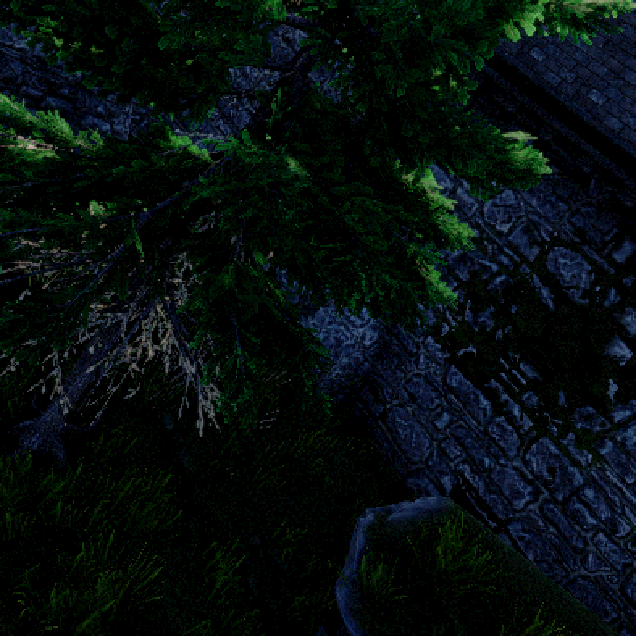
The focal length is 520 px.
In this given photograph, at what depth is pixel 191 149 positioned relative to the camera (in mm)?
4583

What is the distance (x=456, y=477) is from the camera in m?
11.1

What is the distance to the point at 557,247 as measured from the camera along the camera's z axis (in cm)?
983

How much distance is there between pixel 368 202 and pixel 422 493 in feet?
29.7

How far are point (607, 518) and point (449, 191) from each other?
23.8 feet

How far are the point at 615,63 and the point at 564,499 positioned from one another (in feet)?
26.8

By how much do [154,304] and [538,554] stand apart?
911 centimetres

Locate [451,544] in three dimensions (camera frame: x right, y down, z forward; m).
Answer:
(1.72, 2.88, 6.54)

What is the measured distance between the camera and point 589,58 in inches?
356

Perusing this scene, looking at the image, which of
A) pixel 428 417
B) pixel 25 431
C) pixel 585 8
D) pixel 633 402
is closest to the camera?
pixel 585 8

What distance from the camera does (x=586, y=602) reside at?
9.52 meters

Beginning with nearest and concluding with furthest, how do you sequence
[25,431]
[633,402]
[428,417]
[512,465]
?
1. [25,431]
2. [633,402]
3. [512,465]
4. [428,417]

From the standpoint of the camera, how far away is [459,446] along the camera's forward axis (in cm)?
1102

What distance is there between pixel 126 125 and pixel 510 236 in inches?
363

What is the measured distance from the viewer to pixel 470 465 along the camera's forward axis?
35.7ft

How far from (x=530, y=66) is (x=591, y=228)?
3.39 m

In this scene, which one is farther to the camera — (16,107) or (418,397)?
(418,397)

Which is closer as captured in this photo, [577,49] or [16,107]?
[16,107]

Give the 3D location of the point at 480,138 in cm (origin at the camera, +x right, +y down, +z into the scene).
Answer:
(126, -139, 385)

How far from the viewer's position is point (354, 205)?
3.49 m

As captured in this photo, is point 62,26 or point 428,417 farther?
point 428,417

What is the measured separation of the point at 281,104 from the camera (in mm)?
4031

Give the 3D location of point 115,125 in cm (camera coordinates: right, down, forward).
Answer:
(-459, -445, 1215)
